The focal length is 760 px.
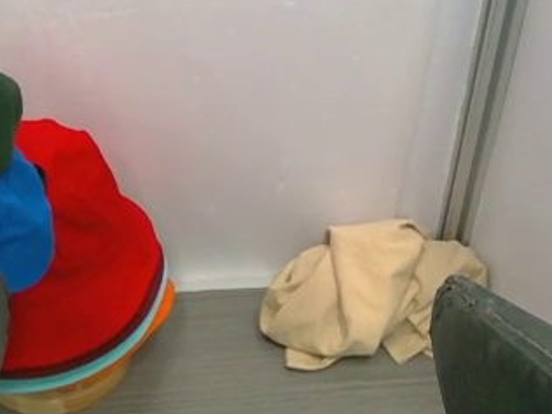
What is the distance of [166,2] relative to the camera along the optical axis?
686mm

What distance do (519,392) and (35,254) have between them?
0.320 meters

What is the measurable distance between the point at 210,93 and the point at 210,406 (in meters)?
0.307

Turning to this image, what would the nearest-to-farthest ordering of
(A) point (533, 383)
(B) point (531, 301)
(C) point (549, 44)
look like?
(A) point (533, 383), (C) point (549, 44), (B) point (531, 301)

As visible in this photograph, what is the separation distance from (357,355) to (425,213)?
18.8 centimetres

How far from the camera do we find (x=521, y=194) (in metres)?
0.736

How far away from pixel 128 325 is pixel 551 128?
40.7 centimetres

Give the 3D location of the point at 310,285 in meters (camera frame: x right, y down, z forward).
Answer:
(0.034, 0.080, 0.778)

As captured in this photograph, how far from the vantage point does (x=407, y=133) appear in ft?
2.650

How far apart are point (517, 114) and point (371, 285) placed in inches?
8.53

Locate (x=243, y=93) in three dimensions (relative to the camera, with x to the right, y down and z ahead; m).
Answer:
(-0.033, -0.113, 0.752)

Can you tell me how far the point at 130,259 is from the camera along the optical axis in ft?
2.184

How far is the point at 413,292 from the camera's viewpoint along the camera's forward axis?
0.778m

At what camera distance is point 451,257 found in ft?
2.638

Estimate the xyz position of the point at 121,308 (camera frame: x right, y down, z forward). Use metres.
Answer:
(-0.134, 0.087, 0.648)

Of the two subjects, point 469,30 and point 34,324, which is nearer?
point 34,324

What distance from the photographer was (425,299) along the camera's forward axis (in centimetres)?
78.3

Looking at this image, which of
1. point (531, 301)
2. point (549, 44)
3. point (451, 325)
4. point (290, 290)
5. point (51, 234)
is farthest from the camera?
point (290, 290)

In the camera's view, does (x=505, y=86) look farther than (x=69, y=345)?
Yes

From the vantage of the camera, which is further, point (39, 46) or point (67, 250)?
point (39, 46)

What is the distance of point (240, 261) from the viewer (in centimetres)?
88.0

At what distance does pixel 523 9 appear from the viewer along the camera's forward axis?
70.1 centimetres

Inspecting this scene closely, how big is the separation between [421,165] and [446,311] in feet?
2.315
